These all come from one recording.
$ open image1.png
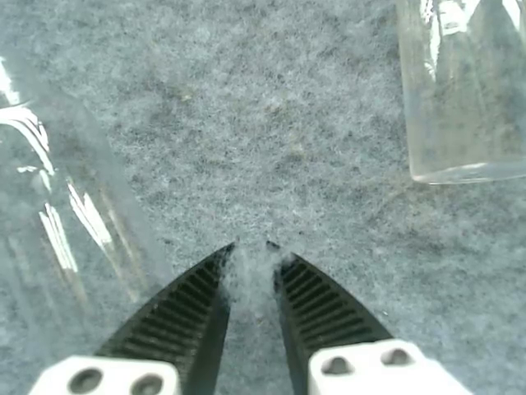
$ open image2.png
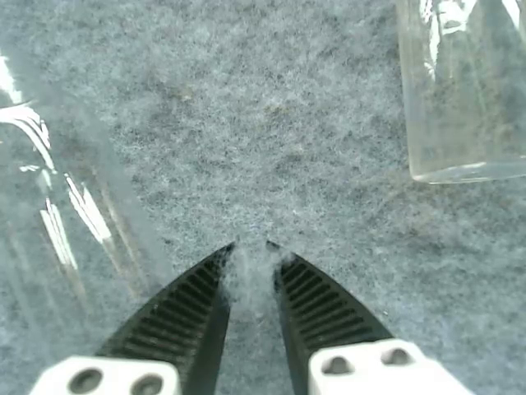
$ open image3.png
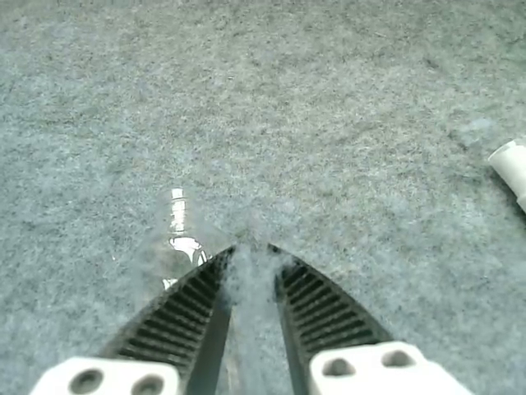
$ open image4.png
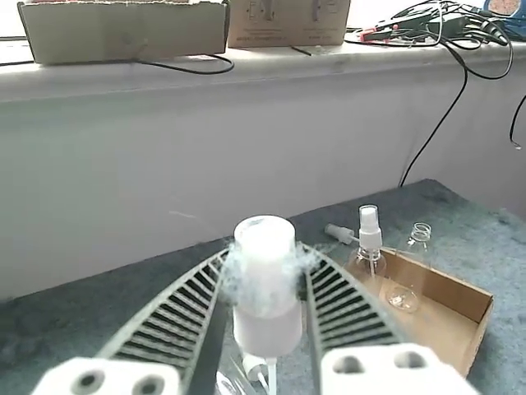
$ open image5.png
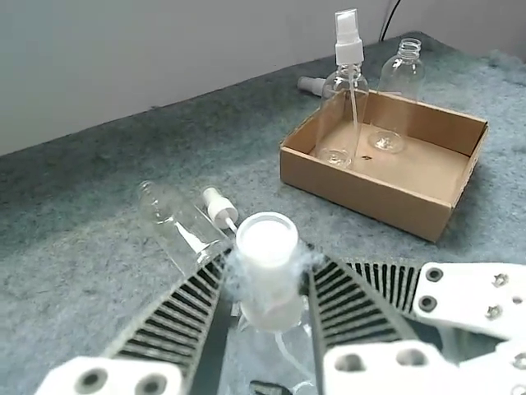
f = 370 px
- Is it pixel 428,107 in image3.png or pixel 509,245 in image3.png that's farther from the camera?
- My answer is pixel 428,107 in image3.png.
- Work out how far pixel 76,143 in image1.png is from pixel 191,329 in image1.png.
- It's about 9.0 cm.
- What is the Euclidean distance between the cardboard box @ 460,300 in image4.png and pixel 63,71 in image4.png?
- Looks like 48.9 cm.
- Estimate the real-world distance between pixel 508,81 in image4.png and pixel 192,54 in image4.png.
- The distance is about 68.4 cm.
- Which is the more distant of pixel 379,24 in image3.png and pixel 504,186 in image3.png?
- That would be pixel 379,24 in image3.png.
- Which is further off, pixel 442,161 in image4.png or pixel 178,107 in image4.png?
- Pixel 442,161 in image4.png, it's more distant.
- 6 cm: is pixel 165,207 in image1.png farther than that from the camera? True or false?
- true
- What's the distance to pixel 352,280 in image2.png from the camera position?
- 13.3 cm from the camera.
